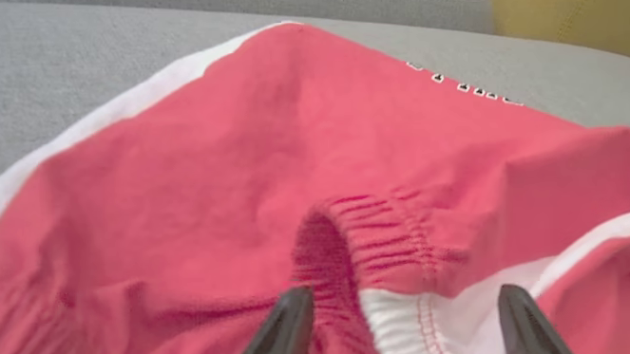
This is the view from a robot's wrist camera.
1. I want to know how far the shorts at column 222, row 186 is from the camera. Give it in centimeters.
14.2 centimeters
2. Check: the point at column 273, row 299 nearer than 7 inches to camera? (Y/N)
Y
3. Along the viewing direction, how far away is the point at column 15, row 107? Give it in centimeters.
18.4 centimeters
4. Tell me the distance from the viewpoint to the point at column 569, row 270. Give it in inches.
4.5 inches
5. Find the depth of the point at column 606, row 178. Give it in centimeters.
13.9 centimeters
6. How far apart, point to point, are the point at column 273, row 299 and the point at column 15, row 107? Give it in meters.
0.124 meters
